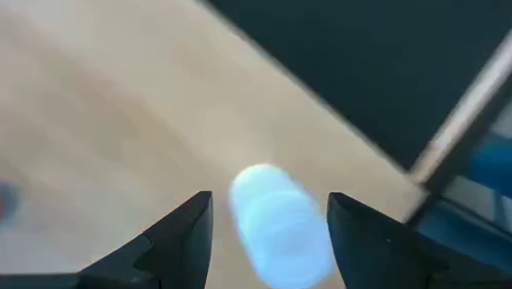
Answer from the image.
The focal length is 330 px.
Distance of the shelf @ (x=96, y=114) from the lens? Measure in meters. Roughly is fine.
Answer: 0.15 metres
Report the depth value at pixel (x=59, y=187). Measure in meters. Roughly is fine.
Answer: 0.15 metres
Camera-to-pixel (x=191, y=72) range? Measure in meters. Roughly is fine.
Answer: 0.15 metres
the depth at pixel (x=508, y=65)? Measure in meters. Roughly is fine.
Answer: 0.24 metres
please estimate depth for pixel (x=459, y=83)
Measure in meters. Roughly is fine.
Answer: 0.23 metres
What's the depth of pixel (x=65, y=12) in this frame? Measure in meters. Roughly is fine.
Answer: 0.14 metres
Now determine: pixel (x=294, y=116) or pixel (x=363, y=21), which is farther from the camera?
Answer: pixel (x=363, y=21)
